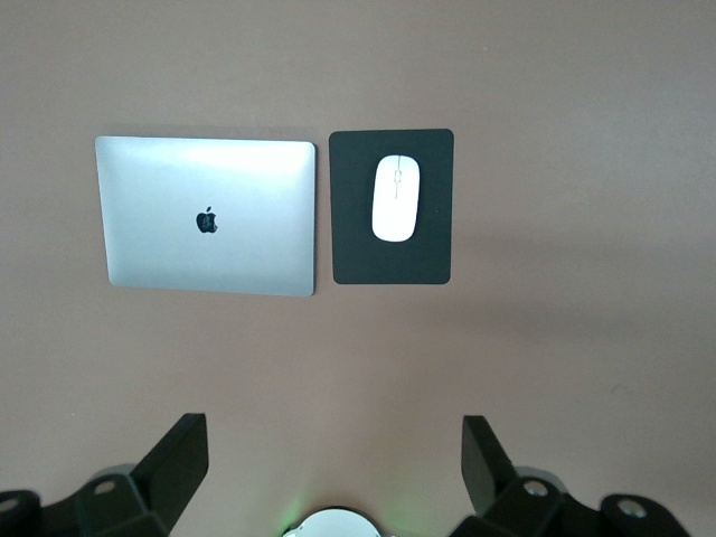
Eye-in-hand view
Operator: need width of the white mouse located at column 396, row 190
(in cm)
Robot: Approximately 5.9 centimetres
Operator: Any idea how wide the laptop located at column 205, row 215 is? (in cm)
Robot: Approximately 20.9 centimetres
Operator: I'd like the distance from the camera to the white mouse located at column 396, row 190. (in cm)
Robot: Approximately 56.5 centimetres
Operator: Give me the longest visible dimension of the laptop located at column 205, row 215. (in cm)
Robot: Approximately 30.0 centimetres
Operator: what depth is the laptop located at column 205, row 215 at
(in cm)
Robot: Approximately 59.5 centimetres
